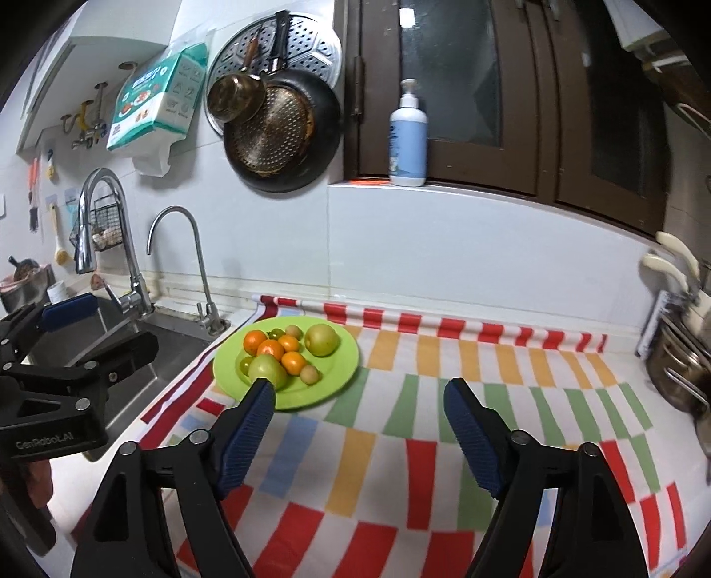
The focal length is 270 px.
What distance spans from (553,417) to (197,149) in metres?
0.787

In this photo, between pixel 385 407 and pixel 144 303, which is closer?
pixel 385 407

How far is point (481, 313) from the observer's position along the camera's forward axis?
0.455 m

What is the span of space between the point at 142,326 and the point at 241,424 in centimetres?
65.1

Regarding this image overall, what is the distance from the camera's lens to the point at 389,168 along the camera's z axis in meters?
0.411

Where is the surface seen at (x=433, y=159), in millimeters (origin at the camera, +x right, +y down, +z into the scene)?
(130, -260, 426)

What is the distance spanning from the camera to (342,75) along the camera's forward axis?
33.9 centimetres

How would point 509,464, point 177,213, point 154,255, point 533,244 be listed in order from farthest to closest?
point 154,255 → point 177,213 → point 533,244 → point 509,464

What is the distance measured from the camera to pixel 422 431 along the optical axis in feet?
0.959

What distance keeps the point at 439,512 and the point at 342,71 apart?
1.987ft

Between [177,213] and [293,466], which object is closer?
[293,466]

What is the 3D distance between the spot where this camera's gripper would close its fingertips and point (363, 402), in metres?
0.223

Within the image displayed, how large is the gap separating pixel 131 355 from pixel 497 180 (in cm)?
53.9

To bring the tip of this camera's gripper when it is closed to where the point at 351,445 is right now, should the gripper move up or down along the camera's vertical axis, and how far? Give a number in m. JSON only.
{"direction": "down", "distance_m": 0.118}

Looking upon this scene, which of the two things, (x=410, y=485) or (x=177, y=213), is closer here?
(x=410, y=485)

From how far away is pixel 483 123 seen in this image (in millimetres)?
376

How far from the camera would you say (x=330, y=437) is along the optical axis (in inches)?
11.20

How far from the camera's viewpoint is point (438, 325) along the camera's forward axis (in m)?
0.458

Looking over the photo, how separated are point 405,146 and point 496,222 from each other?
18.7 cm

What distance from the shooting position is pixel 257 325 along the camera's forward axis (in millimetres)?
459

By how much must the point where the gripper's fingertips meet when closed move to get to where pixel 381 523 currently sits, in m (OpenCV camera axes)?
(0.019, 0.161, 0.063)

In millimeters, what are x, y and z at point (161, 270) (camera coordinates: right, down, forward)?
(-544, -98, 605)

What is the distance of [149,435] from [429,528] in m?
0.339

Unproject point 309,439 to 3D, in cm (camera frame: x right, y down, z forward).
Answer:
(-5.7, 15.0, 28.0)

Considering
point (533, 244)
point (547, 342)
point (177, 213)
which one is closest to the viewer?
point (533, 244)

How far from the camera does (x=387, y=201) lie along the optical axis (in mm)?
414

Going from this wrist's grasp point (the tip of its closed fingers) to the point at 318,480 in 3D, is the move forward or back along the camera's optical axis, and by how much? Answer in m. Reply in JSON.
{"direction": "forward", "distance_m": 0.104}
